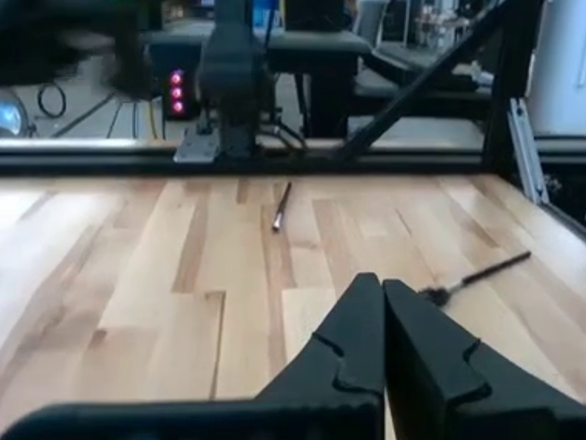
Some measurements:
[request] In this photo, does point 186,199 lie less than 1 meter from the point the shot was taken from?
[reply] Yes.
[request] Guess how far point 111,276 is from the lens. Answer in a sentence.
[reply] The z-distance from the camera to point 111,276 is 43.2 centimeters.
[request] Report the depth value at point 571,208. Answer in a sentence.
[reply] The z-distance from the camera to point 571,208 is 70.6 centimeters.
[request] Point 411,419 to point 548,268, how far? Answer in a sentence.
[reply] The distance from point 411,419 to point 548,268 is 42.7 centimeters.
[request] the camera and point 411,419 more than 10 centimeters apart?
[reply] No.
